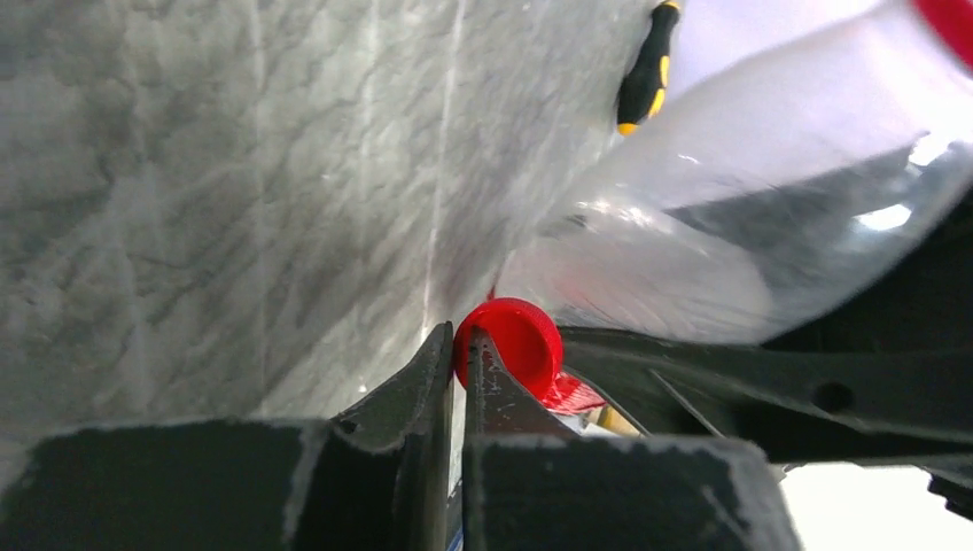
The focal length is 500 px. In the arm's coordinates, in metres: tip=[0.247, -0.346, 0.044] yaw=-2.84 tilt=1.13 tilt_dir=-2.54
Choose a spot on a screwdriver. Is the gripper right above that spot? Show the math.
Screwdriver: pixel (646, 69)
Going straight down, the gripper lands at: (465, 336)
Offset right in the image ≈ 0.288 m
Offset up in the image ≈ 0.020 m
Image right, in the arm's axes = (cos(yaw), sin(yaw)) = (cos(-2.84), sin(-2.84)) = (-0.955, -0.297)
Image up, in the arm's axes = (-sin(yaw), cos(yaw)) = (0.297, -0.955)
Move = offset right × image right + offset up × image up = 0.288 × (-0.955, -0.297) + 0.020 × (0.297, -0.955) = (-0.269, -0.105) m
Goal = tip + move = (0.247, -0.346) + (-0.269, -0.105) = (-0.022, -0.451) m
Length of the move = √((-0.269)² + (-0.105)²) = 0.289 m
Lined up (within 0.02 m)? 0.289 ≥ 0.02, so no
